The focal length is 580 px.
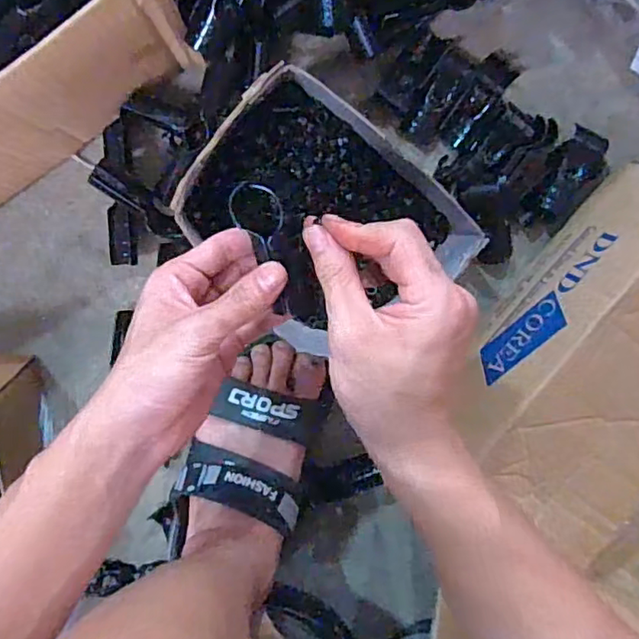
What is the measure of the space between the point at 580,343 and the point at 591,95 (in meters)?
0.25

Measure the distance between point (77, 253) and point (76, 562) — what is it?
0.28 meters

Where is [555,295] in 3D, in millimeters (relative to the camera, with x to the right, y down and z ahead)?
(187, -22, 467)

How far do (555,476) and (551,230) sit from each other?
0.21 meters

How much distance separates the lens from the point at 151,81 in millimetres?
449

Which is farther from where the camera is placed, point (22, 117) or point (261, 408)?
point (261, 408)

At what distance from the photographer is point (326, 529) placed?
0.61m

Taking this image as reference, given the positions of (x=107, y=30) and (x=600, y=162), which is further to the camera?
(x=600, y=162)

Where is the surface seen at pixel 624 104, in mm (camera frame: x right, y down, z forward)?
(284, -203, 531)

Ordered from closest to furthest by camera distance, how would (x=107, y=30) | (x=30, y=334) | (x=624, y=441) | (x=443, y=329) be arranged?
(x=443, y=329), (x=107, y=30), (x=624, y=441), (x=30, y=334)

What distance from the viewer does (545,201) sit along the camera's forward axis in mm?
521

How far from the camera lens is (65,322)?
0.51m

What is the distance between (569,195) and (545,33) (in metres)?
0.15

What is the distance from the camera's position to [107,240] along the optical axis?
494 millimetres

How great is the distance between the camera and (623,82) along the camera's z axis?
1.725 ft

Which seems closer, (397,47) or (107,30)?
(107,30)

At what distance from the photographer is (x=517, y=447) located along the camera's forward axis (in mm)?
444

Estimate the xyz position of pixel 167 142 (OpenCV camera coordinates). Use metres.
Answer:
(-0.128, -0.151, 0.468)

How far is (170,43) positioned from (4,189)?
0.18 meters

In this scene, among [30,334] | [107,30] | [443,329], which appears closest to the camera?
[443,329]

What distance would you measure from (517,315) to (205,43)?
333mm

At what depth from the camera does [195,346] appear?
0.31 metres

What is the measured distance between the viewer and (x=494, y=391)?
1.522ft
